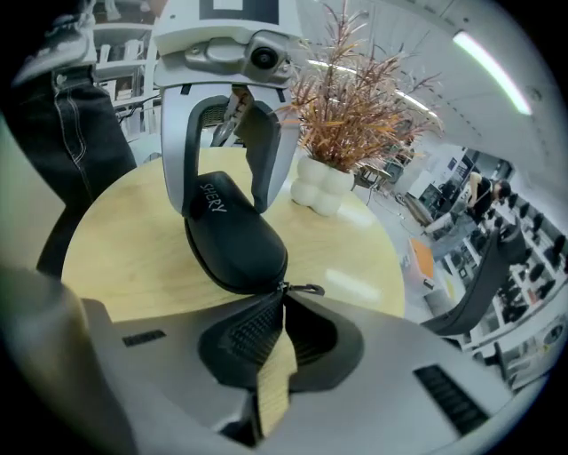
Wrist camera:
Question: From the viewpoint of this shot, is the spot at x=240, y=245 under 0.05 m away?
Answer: no

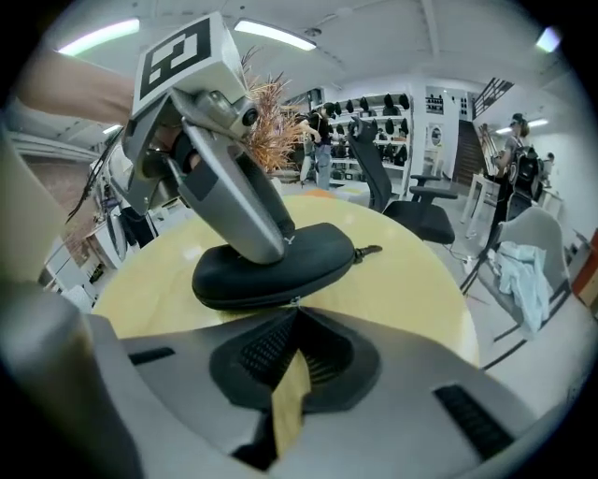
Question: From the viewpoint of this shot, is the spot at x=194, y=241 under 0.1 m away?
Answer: no

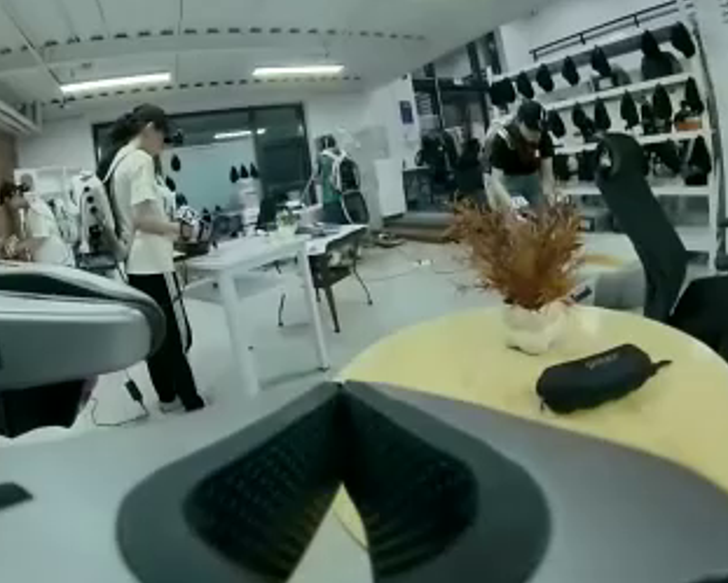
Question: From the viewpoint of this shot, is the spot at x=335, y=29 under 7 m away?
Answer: yes

